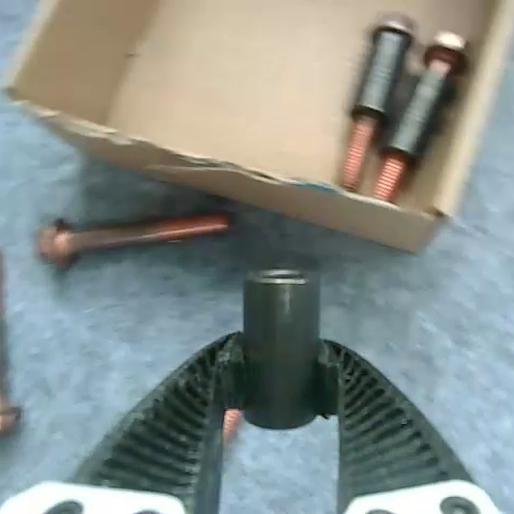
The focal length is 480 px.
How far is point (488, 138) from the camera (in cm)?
19.9
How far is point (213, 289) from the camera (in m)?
0.194
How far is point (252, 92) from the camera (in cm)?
20.9
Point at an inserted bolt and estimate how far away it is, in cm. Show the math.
Position in the image: (393, 36)
Opposite edges: (355, 96), (390, 107)
Apparent span = sqrt((390 - 355)**2 + (107 - 96)**2) = 37 px
Physical span ~ 1.4 cm
Distance = focal length * physical span / apparent span = 480 * 1.4 / 37 = 18.2 cm
